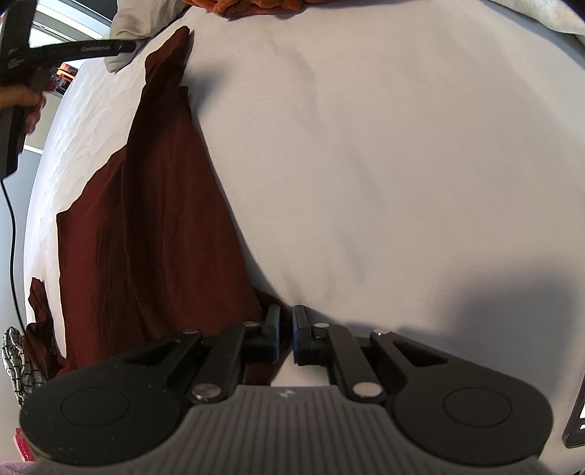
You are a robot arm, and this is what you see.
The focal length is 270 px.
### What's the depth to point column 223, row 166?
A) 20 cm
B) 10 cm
A) 20 cm

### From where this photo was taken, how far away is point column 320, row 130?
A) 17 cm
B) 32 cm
A) 17 cm

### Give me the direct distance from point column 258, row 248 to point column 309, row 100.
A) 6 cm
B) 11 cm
B) 11 cm

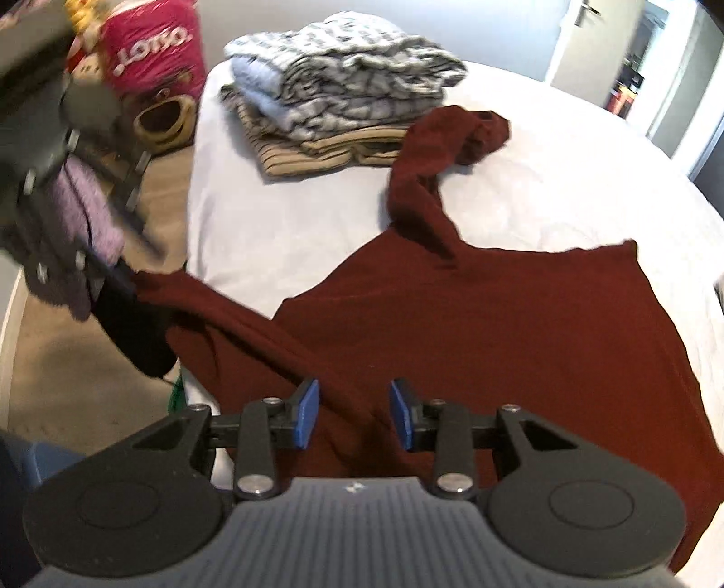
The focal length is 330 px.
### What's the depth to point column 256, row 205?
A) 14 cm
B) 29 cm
B) 29 cm

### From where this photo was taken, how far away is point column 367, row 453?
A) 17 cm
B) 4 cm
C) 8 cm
A) 17 cm

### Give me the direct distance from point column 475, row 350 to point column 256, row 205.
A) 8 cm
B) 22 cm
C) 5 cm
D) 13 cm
B) 22 cm

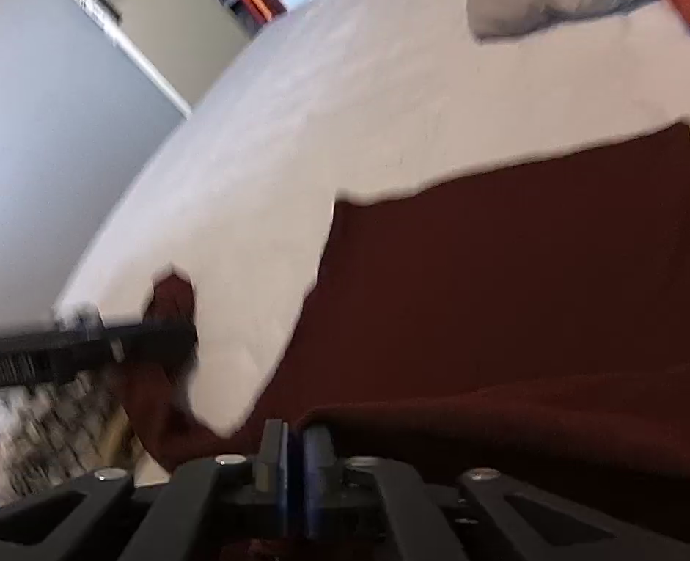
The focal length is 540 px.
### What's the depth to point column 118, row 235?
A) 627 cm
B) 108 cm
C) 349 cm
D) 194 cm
B) 108 cm

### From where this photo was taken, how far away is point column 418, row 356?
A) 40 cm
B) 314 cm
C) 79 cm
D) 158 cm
A) 40 cm

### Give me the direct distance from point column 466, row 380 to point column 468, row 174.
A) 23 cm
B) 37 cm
A) 23 cm

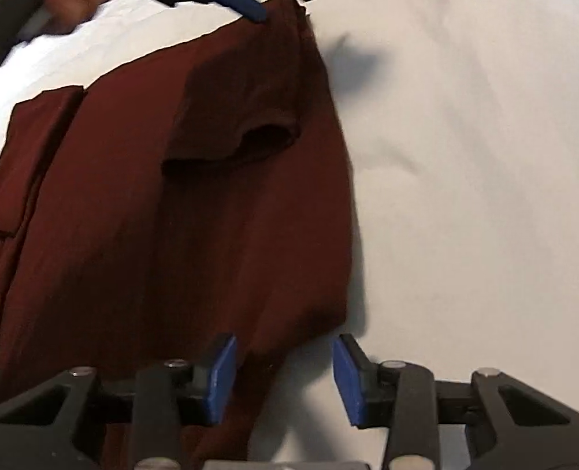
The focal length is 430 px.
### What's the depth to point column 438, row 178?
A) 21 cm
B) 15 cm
A) 21 cm

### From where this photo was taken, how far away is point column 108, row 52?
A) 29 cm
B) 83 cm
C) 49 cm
C) 49 cm

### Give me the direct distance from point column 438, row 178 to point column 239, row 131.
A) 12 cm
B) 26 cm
A) 12 cm

